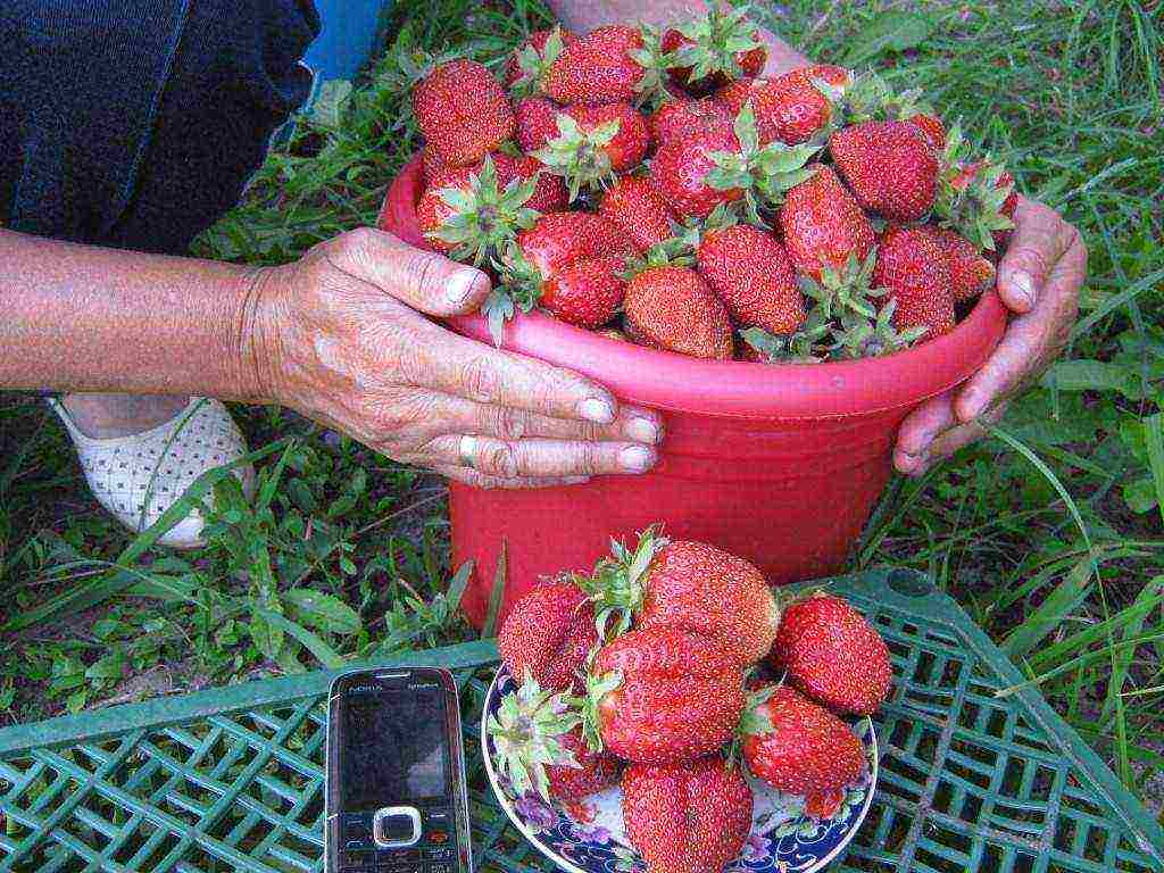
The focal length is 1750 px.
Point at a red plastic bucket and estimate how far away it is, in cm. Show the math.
Position in the image: (714, 448)
Edges: (452, 485), (983, 359)
Size in pixels = √((983 - 452)² + (485 - 359)²) = 546 px
Physical size ≈ 21.6 cm
Depth = focal length · physical size / size in pixels = 1750 · 21.6 / 546 = 69.2 cm
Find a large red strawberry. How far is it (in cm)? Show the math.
Position in the image: (663, 696)
Edges: (587, 706), (742, 687)
Size in pixels = √((742 - 587)² + (706 - 687)²) = 156 px
Physical size ≈ 5.5 cm
Depth = focal length · physical size / size in pixels = 1750 · 5.5 / 156 = 61.7 cm
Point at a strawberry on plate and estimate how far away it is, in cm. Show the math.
Position in the image: (688, 593)
Edges: (595, 568), (779, 620)
Size in pixels = √((779 - 595)² + (620 - 568)²) = 191 px
Physical size ≈ 7.0 cm
Depth = focal length · physical size / size in pixels = 1750 · 7.0 / 191 = 64.1 cm
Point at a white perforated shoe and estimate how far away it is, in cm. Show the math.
Position in the image: (160, 467)
Edges: (86, 479), (244, 450)
Size in pixels = √((244 - 86)² + (479 - 450)²) = 161 px
Physical size ≈ 8.4 cm
Depth = focal length · physical size / size in pixels = 1750 · 8.4 / 161 = 91.3 cm
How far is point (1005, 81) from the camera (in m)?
1.12
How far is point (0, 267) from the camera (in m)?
0.70
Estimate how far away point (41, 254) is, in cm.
70.9
